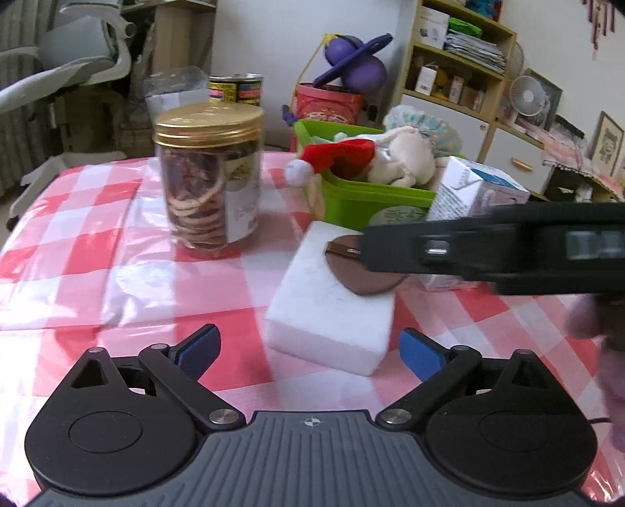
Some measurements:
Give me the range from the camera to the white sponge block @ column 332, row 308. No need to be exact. 16 centimetres
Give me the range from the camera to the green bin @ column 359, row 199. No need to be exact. 21 centimetres
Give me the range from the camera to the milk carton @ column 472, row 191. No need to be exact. 17 centimetres
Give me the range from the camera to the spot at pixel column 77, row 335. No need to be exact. 14 centimetres
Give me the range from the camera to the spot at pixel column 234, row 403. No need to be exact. 14 centimetres
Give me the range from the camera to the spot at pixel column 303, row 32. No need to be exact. 92 centimetres
